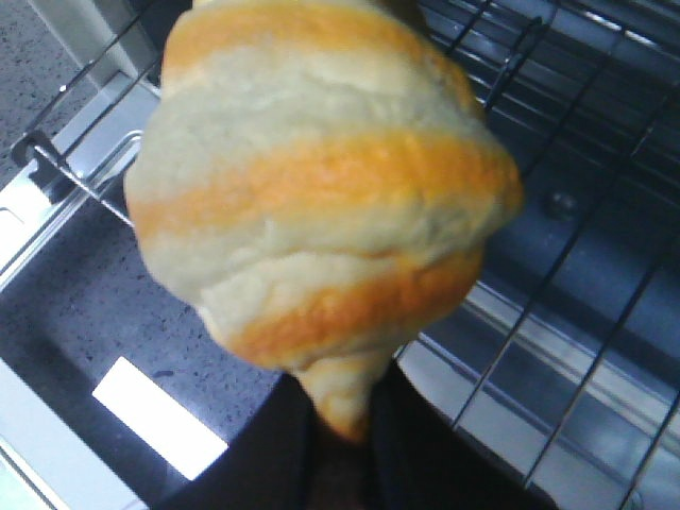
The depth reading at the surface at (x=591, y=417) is one hundred eighty-five millimetres.
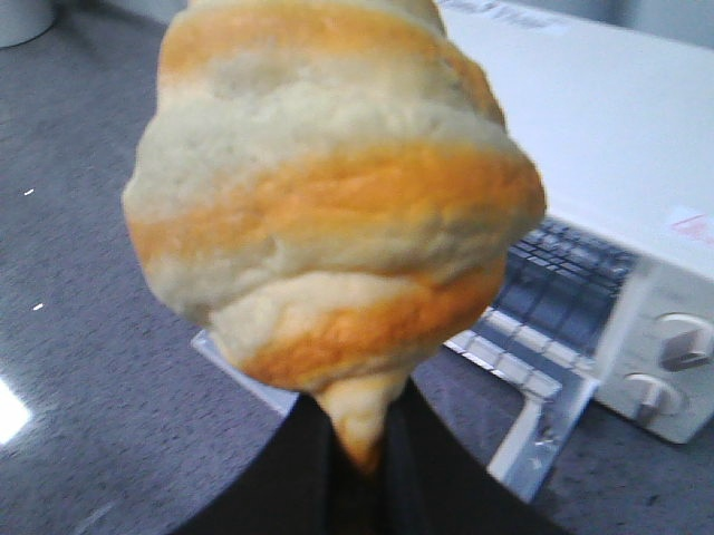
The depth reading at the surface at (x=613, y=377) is three hundred seventy-seven millimetres.
